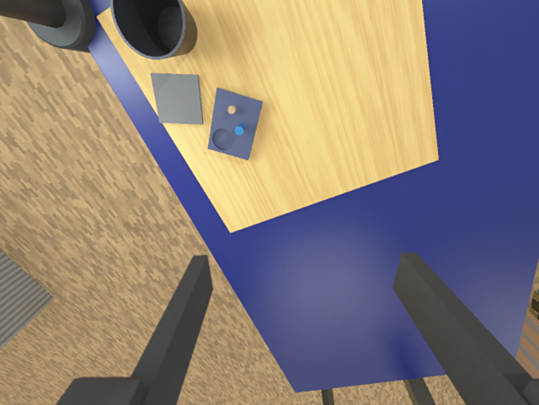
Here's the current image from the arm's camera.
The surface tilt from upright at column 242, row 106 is 90 degrees.
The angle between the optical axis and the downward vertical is 28 degrees.
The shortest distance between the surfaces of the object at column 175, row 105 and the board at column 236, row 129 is 0.6 in.
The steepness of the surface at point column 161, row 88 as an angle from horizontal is 0 degrees.
